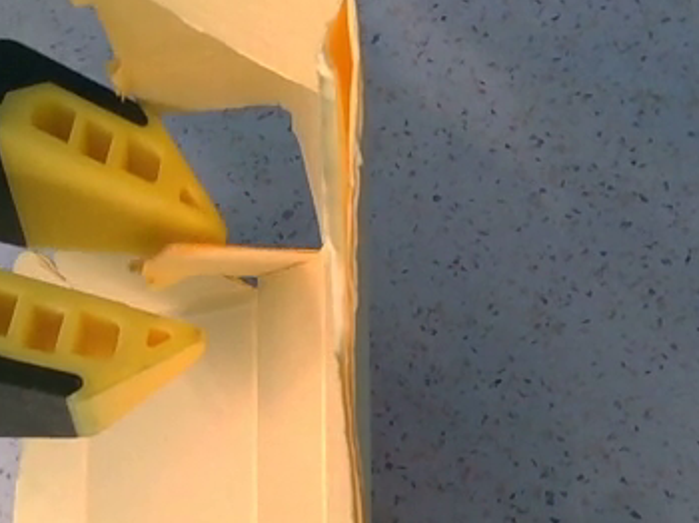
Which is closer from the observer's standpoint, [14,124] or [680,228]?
[14,124]

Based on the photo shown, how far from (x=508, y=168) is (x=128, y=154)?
15.6 centimetres

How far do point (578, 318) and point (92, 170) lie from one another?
6.81 inches

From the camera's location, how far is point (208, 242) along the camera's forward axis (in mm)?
212

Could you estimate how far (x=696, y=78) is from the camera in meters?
0.294

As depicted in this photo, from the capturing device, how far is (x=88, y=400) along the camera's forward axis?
0.561 feet

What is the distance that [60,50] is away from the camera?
1.318ft

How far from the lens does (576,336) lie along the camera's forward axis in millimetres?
278

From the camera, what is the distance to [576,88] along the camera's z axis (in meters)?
0.308

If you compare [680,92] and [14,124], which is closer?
[14,124]

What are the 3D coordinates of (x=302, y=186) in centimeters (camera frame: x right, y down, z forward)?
(-2.0, -3.1, 33.4)

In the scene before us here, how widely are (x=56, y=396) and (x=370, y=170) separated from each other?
186 millimetres

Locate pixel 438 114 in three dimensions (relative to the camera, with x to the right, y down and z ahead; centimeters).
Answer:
(3.6, -5.8, 32.3)

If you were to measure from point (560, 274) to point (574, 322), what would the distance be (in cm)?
1.9

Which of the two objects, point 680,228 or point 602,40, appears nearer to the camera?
point 680,228

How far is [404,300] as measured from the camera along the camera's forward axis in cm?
30.3

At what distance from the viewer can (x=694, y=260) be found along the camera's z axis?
10.76 inches
